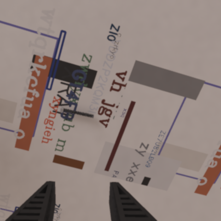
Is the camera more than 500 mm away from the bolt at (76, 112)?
no
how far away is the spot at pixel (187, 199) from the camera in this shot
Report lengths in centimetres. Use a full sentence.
The estimated depth of the spot at pixel (187, 199) from the camera is 24 cm.
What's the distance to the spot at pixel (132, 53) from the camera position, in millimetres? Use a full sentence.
The depth of the spot at pixel (132, 53) is 187 mm.
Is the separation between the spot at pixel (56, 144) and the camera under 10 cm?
no
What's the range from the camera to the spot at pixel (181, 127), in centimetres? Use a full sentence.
The camera is separated from the spot at pixel (181, 127) by 21 cm.
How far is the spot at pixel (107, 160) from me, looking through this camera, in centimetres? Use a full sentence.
From the lens, the spot at pixel (107, 160) is about 22 cm away.
